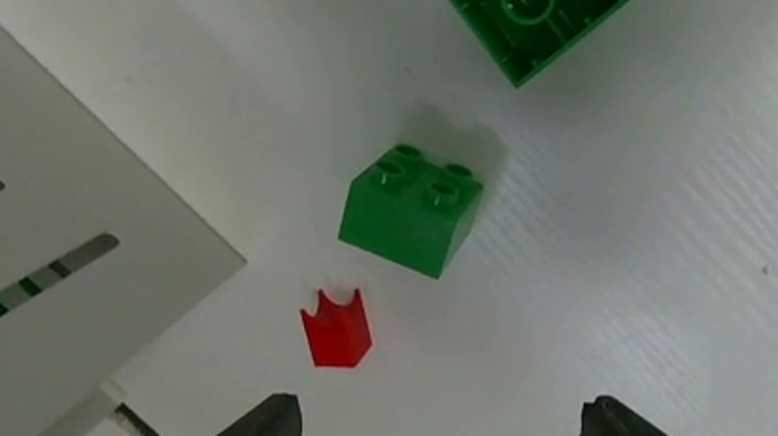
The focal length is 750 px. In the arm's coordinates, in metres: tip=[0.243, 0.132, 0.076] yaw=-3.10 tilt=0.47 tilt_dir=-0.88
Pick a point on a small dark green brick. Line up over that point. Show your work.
Small dark green brick: pixel (410, 206)
Going straight down, the gripper lands at: (531, 237)
Offset right in the picture ≈ -0.027 m
Offset up in the picture ≈ 0.018 m
Picture right, in the arm's axes = (cos(yaw), sin(yaw)) = (cos(-3.10), sin(-3.10)) = (-0.999, -0.042)
Picture up, in the arm's axes = (-sin(yaw), cos(yaw)) = (0.042, -0.999)
Move = offset right × picture right + offset up × picture up = -0.027 × (-0.999, -0.042) + 0.018 × (0.042, -0.999) = (0.028, -0.017) m
Target = tip + move = (0.243, 0.132) + (0.028, -0.017) = (0.271, 0.115) m
Distance to move = √(0.028² + (-0.017)²) = 0.033 m
Lined up already (within 0.02 m)? 0.033 ≥ 0.02, so no
